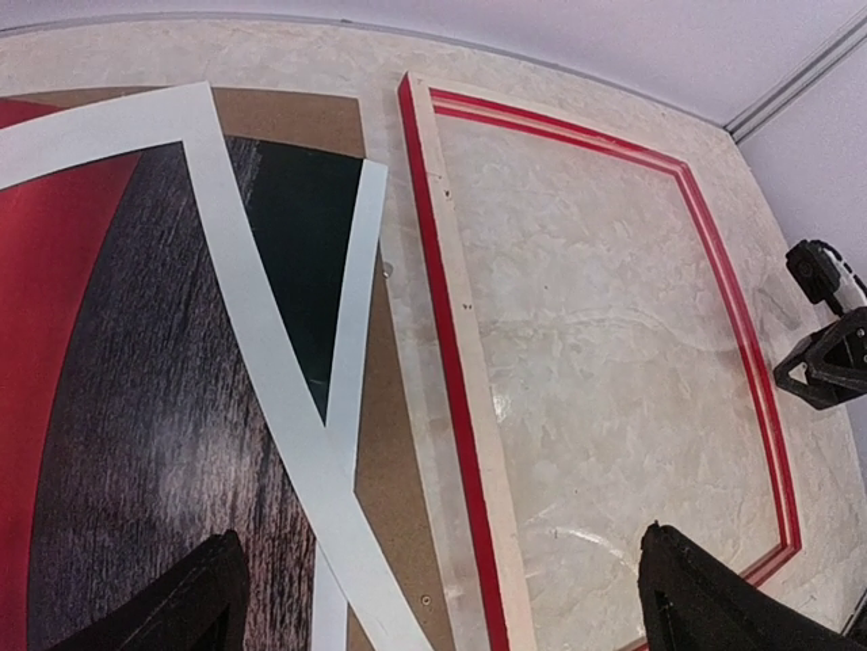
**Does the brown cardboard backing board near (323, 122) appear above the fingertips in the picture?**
Yes

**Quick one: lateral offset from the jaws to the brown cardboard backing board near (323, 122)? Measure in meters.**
0.073 meters left

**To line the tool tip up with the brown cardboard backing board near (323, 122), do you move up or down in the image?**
Up

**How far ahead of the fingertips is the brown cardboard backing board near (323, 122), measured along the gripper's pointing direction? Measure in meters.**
0.257 meters

